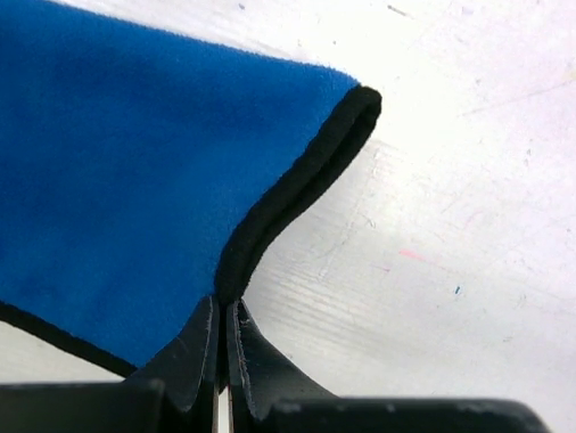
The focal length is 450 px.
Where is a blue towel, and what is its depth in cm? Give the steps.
Location: (73, 173)
Edge pixels: (43, 338), (122, 21)
Apparent span = √((122 − 43)² + (338 − 21)²) = 327 px
Actual span ≈ 15.5 cm
Depth = focal length × actual span ÷ apparent span = 450 × 15.5 ÷ 327 = 21.3 cm
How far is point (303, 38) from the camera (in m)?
0.203
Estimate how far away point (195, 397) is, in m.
0.071
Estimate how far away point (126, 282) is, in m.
0.209
